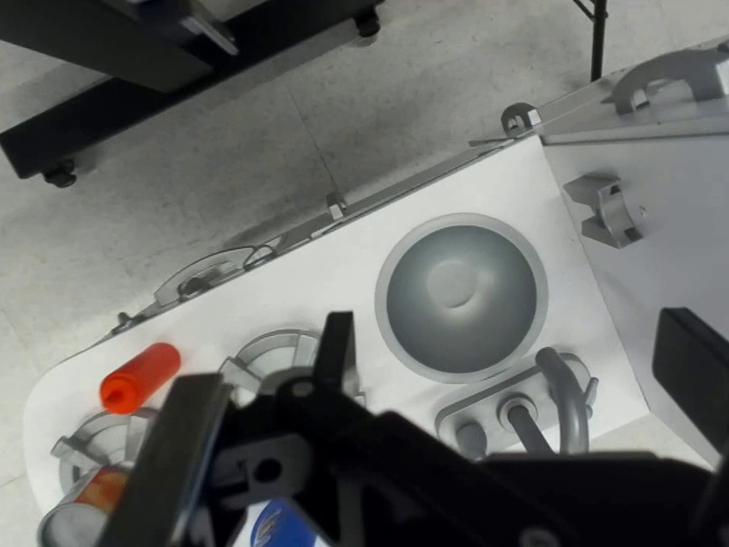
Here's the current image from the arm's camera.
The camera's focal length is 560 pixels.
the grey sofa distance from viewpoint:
Not visible.
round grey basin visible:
Yep.
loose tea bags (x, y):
Not found.
